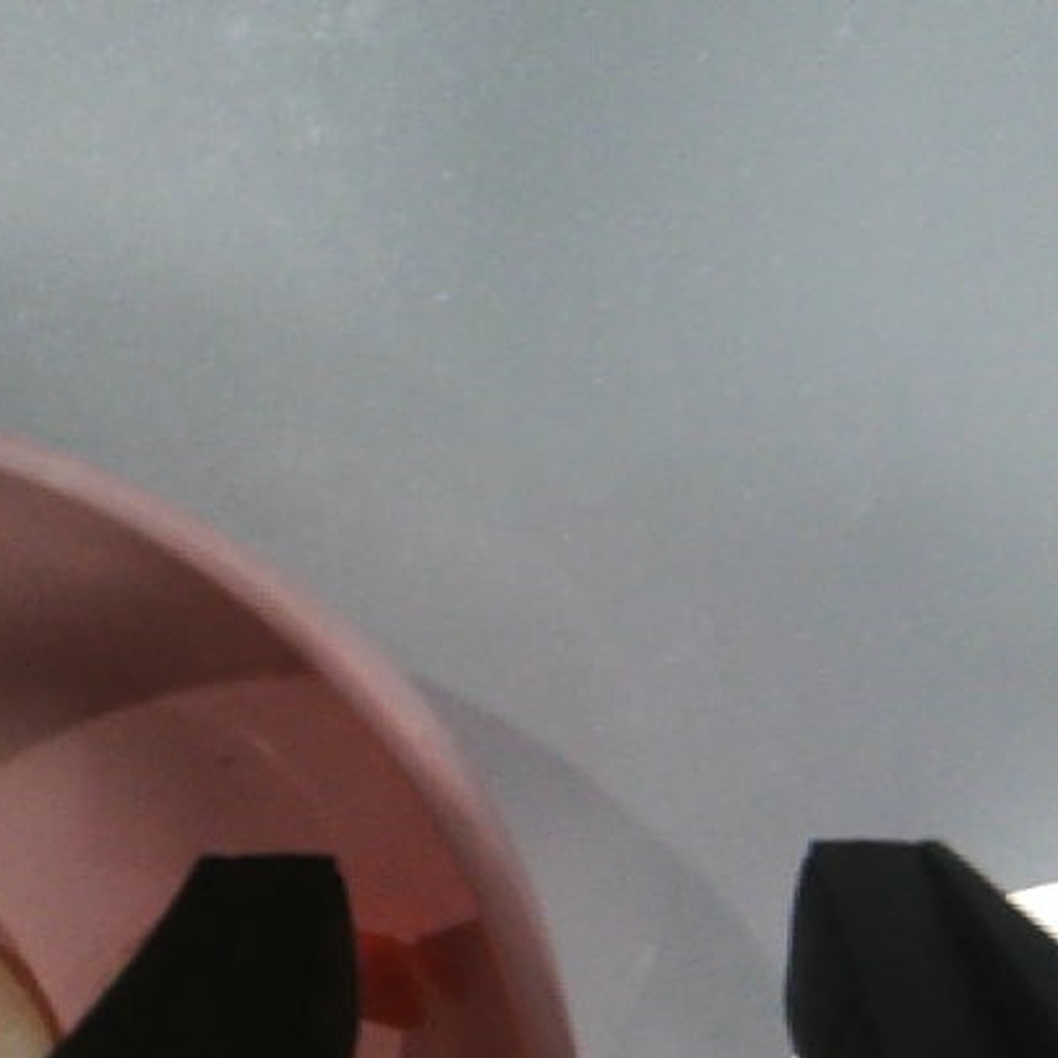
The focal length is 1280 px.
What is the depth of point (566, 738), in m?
0.167
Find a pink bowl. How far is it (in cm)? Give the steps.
Location: (11, 689)
Edge pixels: (62, 1020), (276, 576)
Size in the image = √((276 − 62)² + (1020 − 576)²) = 493 px
Real size ≈ 6.0 cm
Distance = focal length × real size / size in the image = 1280 × 6.0 / 493 = 15.6 cm
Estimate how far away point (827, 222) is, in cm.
15.9
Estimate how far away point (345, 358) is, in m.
0.169
